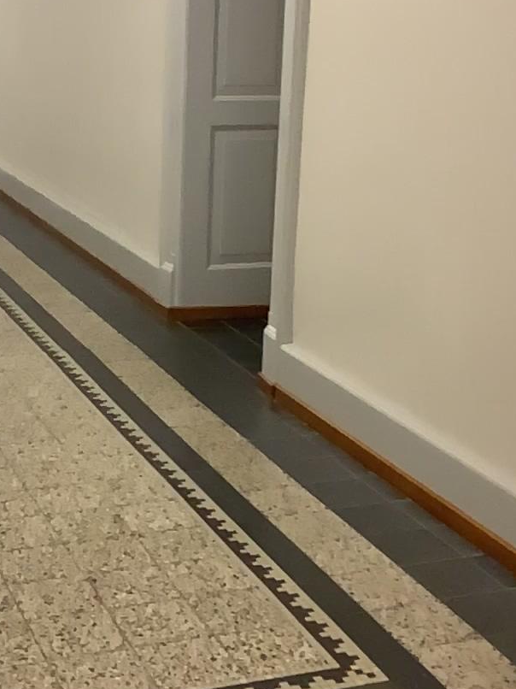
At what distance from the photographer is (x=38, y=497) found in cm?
393

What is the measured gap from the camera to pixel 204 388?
16.3ft

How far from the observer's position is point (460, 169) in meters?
3.82

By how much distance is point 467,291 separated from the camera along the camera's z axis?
384cm

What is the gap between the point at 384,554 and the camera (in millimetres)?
3670

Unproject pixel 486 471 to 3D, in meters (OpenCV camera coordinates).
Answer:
(0.63, 0.35, 3.82)

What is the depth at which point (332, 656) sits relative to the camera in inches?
122

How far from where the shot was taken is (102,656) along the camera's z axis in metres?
3.07

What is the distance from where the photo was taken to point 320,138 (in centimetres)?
459

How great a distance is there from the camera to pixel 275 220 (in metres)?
4.95
